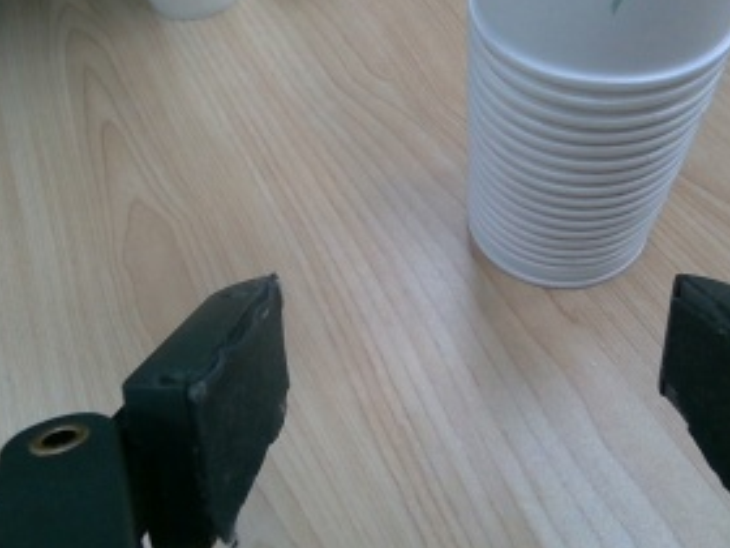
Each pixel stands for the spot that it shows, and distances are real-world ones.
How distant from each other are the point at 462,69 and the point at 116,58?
18.7cm

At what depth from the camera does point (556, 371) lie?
19.0 cm

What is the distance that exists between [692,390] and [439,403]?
11.2 centimetres

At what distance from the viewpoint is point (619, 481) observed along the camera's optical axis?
168 mm

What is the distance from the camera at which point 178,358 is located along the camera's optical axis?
0.231ft

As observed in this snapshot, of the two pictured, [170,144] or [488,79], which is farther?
[170,144]

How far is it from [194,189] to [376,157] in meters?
0.082

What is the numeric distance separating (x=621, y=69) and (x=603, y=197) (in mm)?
45

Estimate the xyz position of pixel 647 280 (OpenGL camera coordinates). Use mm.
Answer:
(106, -2, -203)

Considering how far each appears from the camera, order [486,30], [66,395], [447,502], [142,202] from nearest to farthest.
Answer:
[486,30] → [447,502] → [66,395] → [142,202]

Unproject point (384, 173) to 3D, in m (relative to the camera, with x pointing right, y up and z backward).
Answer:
(0.009, 0.044, -0.250)

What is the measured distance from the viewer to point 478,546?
0.543ft

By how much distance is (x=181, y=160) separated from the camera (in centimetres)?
27.3

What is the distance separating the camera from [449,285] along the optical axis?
215mm

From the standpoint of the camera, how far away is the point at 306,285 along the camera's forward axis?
0.225m

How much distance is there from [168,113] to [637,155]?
22.8 centimetres

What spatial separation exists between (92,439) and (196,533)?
0.63 inches

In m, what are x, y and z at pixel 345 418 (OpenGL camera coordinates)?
(-0.006, -0.049, -0.194)

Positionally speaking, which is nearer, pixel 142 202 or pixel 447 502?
pixel 447 502

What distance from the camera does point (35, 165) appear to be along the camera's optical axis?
0.286m

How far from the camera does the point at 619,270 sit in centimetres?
20.2

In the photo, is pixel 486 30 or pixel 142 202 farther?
pixel 142 202

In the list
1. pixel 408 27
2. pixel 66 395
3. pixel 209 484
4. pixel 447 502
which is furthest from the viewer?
pixel 408 27
